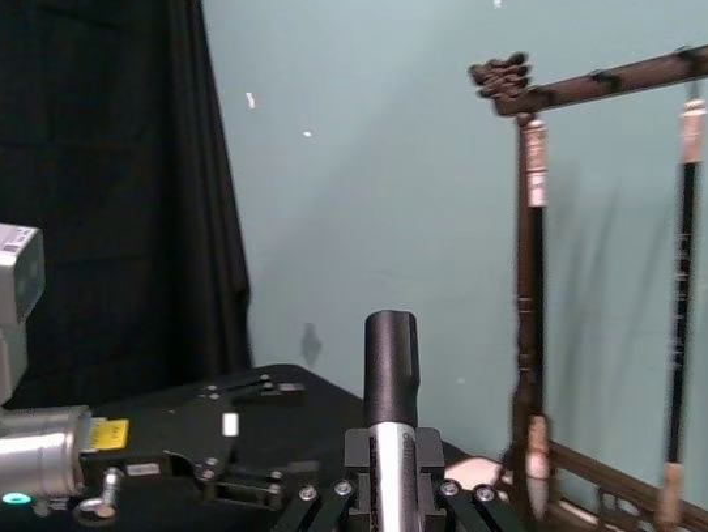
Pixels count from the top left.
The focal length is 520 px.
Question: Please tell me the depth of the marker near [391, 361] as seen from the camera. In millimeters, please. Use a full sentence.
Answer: Relative to the camera, the marker near [391, 361] sits at a depth of 169 mm.

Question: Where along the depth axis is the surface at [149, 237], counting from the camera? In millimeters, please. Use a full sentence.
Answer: In camera coordinates, the surface at [149, 237] has a depth of 942 mm.

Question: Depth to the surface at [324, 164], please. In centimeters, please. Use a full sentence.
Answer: Seen from the camera, the surface at [324, 164] lies at a depth of 72.9 cm.

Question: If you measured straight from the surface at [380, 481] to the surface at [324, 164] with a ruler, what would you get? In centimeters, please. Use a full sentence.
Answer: distance from the surface at [380, 481] to the surface at [324, 164] is roughly 61.9 cm

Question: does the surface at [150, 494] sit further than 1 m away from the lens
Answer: No.

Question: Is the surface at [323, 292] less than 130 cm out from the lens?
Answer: Yes.

